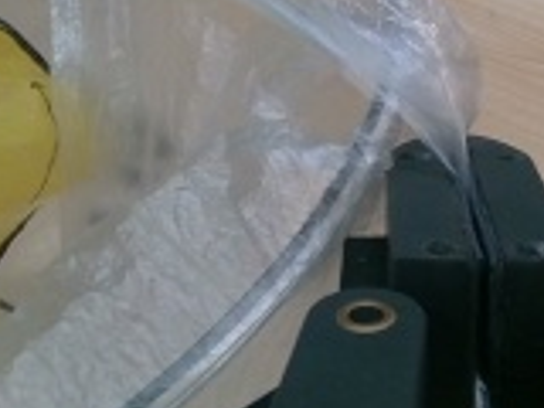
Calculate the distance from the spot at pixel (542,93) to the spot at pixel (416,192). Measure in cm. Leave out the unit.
24
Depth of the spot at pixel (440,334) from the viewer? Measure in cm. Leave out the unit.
8
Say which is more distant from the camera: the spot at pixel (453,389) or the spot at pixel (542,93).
spot at pixel (542,93)
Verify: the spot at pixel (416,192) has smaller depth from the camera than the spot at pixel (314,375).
No
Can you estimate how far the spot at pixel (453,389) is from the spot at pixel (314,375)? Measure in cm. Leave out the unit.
2
